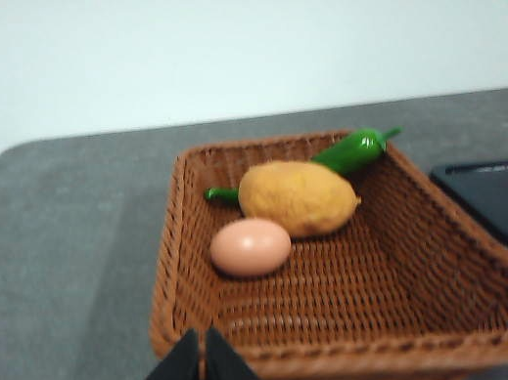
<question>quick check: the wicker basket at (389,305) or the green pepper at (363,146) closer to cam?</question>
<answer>the wicker basket</answer>
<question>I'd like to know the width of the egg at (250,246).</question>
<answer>about 5.7 centimetres</answer>
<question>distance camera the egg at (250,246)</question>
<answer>about 30.9 centimetres</answer>
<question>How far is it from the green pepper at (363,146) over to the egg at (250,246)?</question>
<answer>about 14.8 centimetres</answer>
